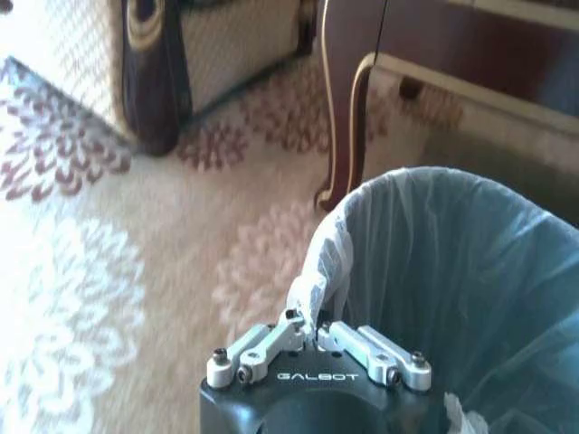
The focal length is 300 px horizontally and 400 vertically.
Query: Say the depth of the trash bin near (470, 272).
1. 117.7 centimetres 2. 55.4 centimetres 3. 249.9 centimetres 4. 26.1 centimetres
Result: 4.
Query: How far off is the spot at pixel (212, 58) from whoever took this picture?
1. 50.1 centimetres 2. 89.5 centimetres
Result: 2.
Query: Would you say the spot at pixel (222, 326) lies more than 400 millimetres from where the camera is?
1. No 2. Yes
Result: 2.
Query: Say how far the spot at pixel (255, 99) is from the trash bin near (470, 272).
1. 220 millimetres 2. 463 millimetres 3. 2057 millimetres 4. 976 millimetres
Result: 4.
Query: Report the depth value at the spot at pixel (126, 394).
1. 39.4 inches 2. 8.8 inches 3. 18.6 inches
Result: 3.
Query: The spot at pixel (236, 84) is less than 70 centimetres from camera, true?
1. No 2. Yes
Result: 1.
